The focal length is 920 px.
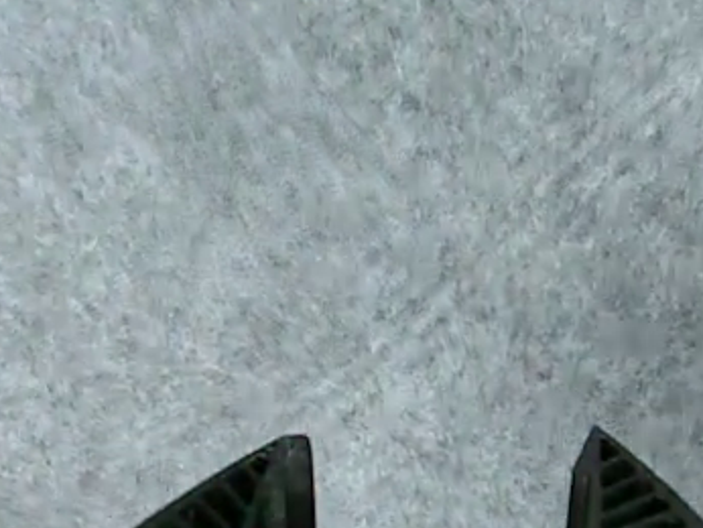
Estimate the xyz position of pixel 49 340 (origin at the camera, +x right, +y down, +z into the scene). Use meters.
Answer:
(-0.071, 0.018, 0.216)

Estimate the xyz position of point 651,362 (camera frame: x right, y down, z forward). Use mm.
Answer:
(70, 23, 215)

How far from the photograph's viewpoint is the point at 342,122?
20.4cm

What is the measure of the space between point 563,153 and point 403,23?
0.04m

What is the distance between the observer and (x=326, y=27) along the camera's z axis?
20.0cm

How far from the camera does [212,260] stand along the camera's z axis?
21.2cm

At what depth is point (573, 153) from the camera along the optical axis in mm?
205

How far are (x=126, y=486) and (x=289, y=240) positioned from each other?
2.91 inches

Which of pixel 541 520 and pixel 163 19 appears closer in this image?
pixel 163 19

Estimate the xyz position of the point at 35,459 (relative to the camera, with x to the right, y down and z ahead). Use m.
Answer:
(-0.077, 0.048, 0.223)

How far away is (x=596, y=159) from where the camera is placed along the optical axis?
205mm

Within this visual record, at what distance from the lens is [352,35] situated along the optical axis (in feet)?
0.66

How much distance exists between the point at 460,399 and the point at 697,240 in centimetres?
6.5

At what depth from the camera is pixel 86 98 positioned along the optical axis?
0.20 m

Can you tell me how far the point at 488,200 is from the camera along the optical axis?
208 millimetres

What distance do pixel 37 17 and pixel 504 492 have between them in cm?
15.1

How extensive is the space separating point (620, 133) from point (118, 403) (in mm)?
131

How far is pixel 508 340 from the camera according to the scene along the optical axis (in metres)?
0.21

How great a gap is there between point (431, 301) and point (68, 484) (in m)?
0.10

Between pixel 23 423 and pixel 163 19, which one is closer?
pixel 163 19
